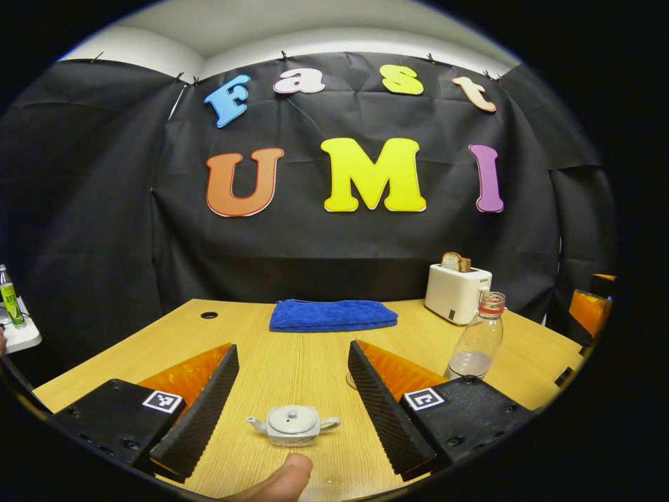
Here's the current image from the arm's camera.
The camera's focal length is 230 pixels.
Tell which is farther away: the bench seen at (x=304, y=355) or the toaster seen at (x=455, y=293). The toaster.
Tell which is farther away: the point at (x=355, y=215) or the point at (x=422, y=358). The point at (x=355, y=215).
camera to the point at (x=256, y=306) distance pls 0.677 metres.
